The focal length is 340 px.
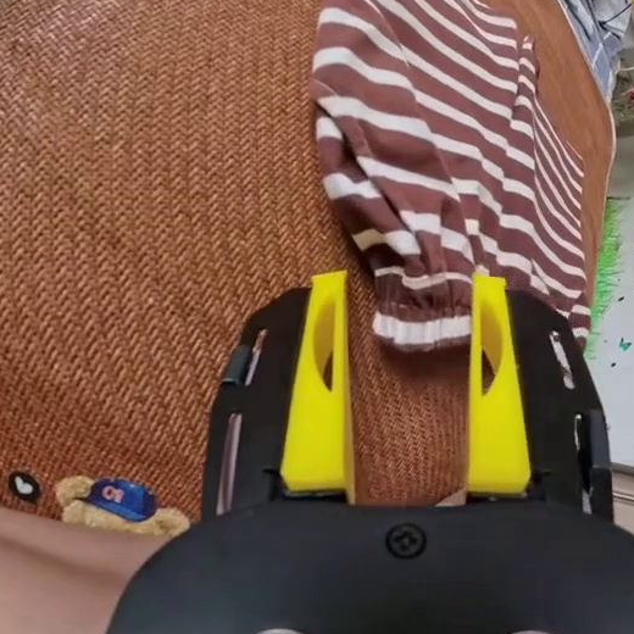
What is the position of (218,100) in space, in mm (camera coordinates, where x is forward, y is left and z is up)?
(197, 72, 136)

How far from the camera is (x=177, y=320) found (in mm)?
200

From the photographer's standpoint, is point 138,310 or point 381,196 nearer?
point 138,310

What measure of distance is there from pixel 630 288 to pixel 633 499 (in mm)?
1180

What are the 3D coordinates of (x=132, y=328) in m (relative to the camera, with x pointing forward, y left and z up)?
(0.186, 0.106, -0.009)

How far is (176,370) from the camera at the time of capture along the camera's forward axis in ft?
0.655

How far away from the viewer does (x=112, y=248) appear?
177 millimetres

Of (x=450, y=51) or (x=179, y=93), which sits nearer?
(x=179, y=93)

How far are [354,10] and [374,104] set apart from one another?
93mm

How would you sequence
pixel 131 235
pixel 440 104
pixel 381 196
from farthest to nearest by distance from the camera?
pixel 440 104 → pixel 381 196 → pixel 131 235

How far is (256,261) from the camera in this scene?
223 millimetres

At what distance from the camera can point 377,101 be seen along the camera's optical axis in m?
0.230

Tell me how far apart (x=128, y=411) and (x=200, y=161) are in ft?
0.496

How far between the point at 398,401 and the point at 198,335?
175mm

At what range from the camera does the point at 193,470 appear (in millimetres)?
203

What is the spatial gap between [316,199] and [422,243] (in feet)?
0.276

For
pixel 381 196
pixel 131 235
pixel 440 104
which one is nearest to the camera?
pixel 131 235

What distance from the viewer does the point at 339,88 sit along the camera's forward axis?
0.222m

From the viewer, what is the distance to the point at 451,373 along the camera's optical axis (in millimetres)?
324

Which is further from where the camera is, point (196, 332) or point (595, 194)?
point (595, 194)

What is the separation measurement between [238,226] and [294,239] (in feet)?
0.134

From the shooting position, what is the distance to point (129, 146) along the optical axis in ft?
0.573

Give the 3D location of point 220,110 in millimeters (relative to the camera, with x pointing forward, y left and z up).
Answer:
(199, 70, 130)
